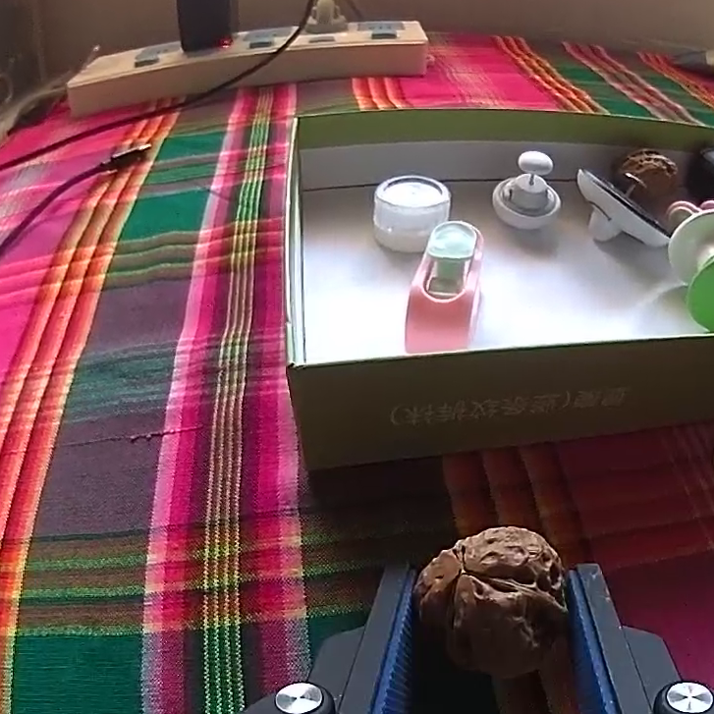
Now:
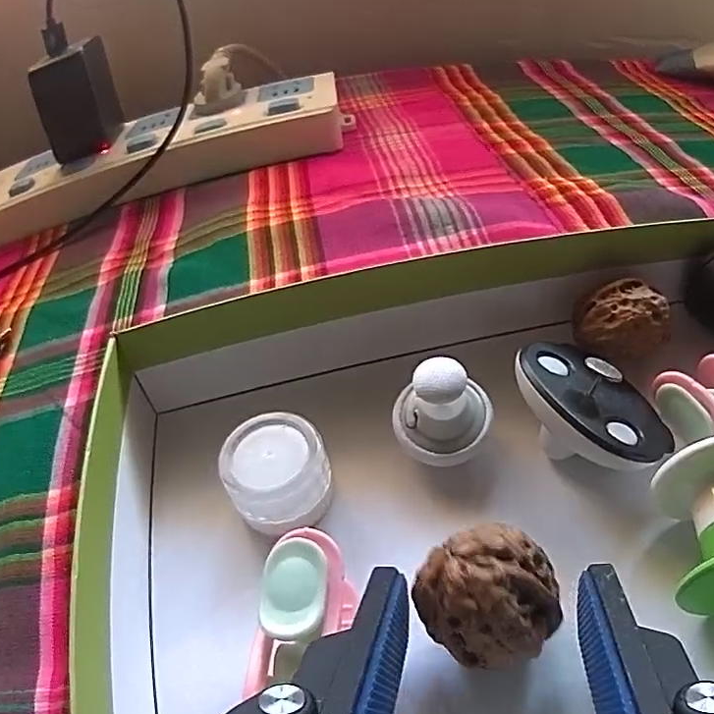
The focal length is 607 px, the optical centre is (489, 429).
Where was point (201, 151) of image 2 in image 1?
[314, 56]
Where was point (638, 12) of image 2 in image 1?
[664, 17]
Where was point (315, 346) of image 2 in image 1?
[435, 157]
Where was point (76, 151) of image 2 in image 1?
[200, 42]
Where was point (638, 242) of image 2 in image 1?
[658, 133]
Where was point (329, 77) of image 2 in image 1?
[416, 24]
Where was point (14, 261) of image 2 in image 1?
[134, 116]
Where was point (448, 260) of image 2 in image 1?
[535, 115]
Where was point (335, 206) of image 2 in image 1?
[428, 103]
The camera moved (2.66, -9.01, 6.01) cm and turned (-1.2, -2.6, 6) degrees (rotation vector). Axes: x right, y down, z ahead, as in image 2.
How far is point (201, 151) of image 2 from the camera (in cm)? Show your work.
Match in image 1: (314, 56)
Lens distortion: too large to triangulate
Depth by eye ≈ 26.5 cm
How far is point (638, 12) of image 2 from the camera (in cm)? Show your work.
Match in image 1: (664, 17)
Lens distortion: too large to triangulate
Depth by eye ≈ 40.2 cm
